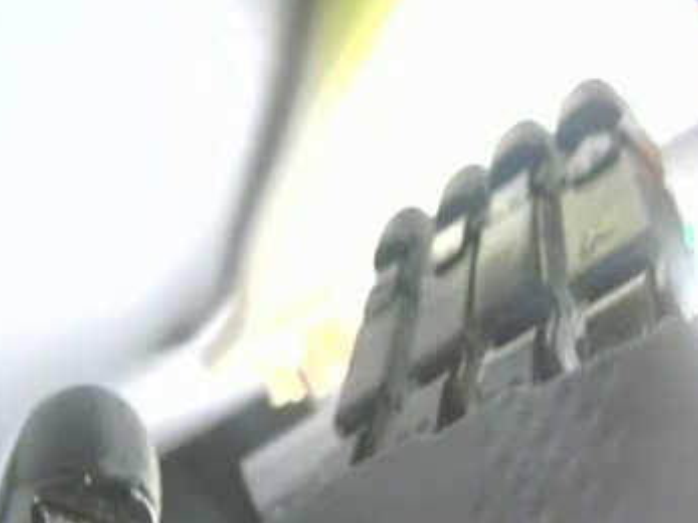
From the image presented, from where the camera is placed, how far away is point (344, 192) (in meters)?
0.31

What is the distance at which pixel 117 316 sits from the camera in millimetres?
320

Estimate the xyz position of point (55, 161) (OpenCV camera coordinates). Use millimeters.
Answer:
(-87, -29, 201)

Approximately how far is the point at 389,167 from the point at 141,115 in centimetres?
13.5

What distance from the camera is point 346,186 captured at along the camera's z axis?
0.30 metres

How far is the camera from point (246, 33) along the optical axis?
186mm

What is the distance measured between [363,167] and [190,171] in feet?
0.29

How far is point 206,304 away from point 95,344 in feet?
0.19

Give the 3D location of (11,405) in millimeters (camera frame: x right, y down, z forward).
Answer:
(-190, 82, 372)

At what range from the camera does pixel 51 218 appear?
0.22 meters

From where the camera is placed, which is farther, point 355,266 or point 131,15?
point 355,266

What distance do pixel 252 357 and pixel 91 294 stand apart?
16.5 centimetres

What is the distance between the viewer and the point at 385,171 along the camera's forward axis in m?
0.31

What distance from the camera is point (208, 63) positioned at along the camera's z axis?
0.19 m

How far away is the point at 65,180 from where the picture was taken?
210mm

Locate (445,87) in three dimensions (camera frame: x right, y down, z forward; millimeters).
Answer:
(39, -70, 265)

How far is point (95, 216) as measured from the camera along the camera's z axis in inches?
9.22

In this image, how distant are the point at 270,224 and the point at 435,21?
105 mm

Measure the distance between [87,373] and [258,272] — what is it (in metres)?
0.14
